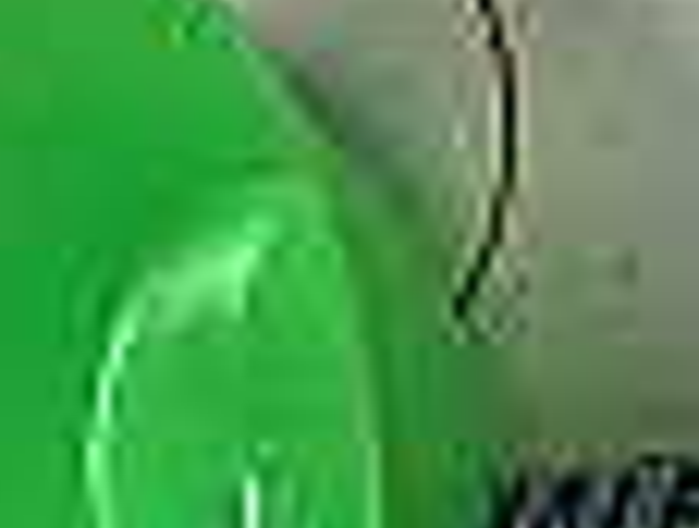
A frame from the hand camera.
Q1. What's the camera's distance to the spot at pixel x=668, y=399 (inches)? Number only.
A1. 7.5

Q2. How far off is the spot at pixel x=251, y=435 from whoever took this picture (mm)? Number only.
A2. 266

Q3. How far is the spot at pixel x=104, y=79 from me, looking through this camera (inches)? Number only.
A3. 9.7

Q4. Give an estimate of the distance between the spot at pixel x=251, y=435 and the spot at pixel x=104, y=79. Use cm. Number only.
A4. 8.5

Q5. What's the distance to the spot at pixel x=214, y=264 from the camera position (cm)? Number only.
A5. 27.6

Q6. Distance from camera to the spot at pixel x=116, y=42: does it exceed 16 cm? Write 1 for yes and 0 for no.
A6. 1

